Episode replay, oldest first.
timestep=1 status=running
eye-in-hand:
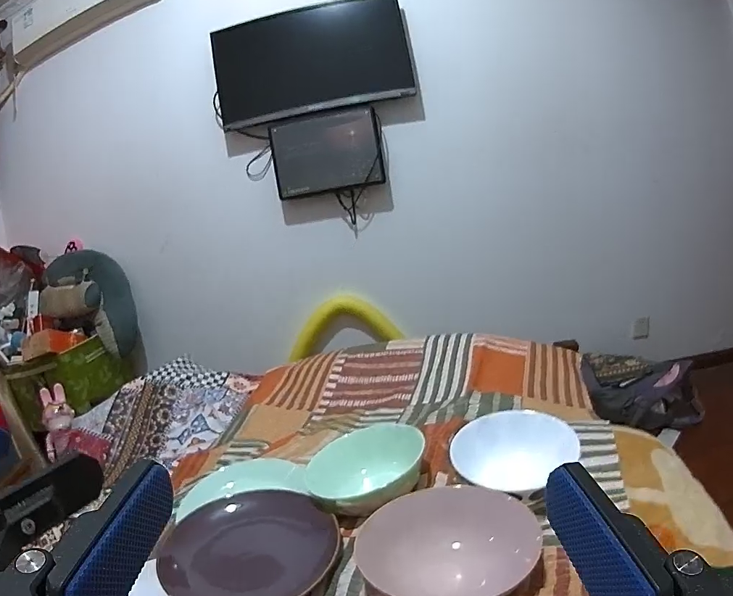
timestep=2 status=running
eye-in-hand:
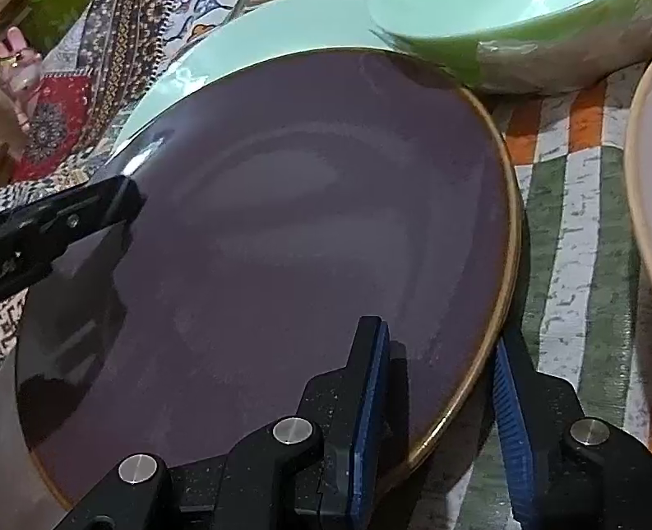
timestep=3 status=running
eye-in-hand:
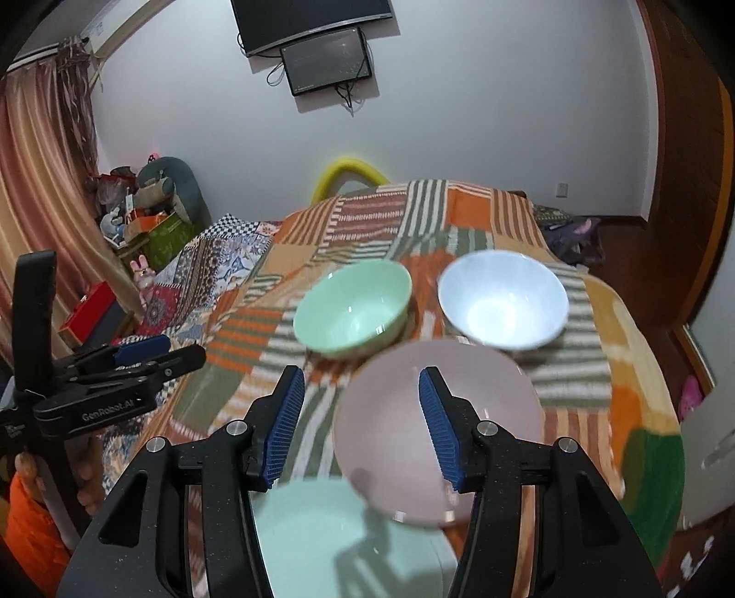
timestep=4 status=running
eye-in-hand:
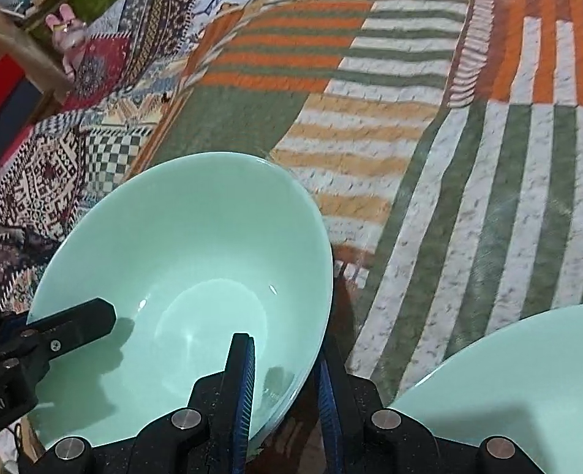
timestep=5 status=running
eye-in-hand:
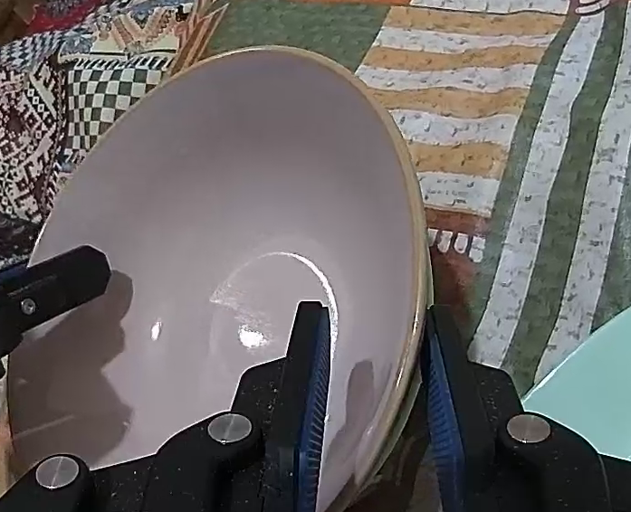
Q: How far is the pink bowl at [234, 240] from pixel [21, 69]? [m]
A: about 0.65 m
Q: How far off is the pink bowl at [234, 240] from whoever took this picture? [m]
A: about 0.19 m
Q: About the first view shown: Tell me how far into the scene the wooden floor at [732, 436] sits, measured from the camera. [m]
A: about 1.21 m
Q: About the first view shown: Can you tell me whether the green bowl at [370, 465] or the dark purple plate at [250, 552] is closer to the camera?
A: the dark purple plate
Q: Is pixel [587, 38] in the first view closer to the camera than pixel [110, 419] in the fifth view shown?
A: no
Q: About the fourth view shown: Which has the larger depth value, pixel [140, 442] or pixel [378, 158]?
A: pixel [378, 158]
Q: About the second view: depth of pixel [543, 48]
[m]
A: about 0.15 m
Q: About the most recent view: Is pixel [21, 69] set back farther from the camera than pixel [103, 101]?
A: yes
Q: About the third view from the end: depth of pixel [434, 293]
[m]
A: about 0.34 m
